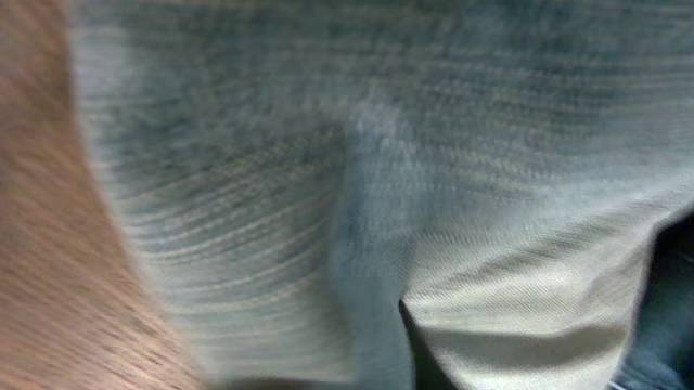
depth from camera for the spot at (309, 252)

0.081 metres

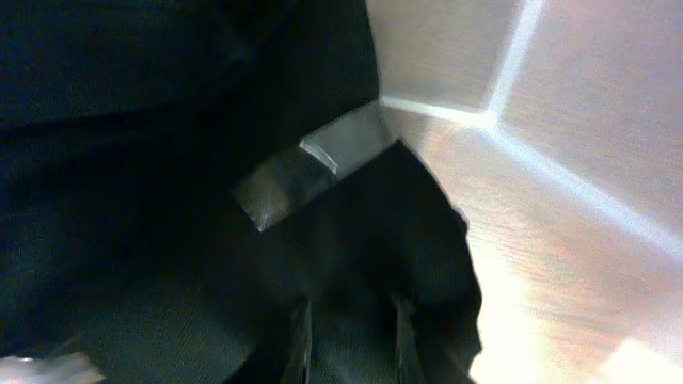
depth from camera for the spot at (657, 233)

0.162 metres

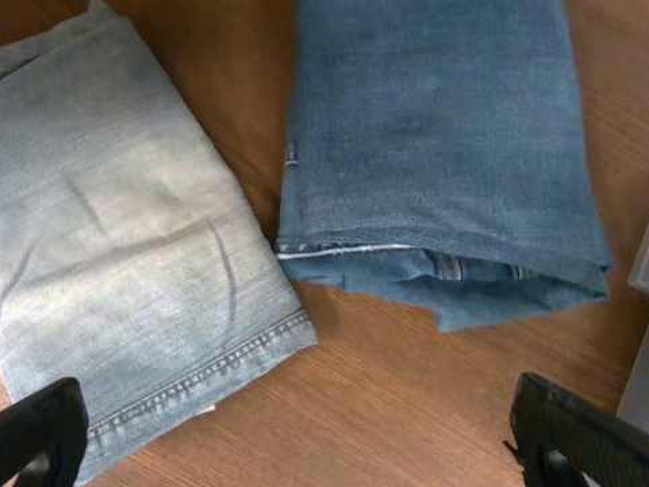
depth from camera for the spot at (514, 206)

0.254 metres

